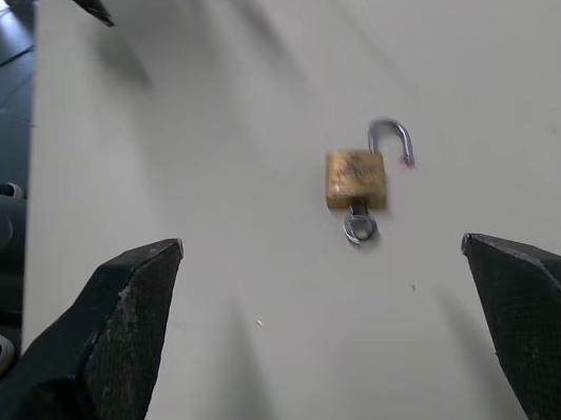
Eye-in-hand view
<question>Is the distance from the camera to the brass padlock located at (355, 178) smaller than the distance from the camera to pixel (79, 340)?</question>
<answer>Nope</answer>
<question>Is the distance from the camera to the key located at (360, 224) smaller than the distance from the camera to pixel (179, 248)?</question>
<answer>Nope</answer>
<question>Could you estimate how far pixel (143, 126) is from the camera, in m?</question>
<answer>0.204 metres</answer>
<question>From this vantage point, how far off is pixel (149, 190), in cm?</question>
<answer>18.2 centimetres</answer>
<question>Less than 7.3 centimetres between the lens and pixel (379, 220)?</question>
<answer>Nope</answer>
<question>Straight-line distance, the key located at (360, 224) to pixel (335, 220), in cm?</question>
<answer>1.0 centimetres</answer>
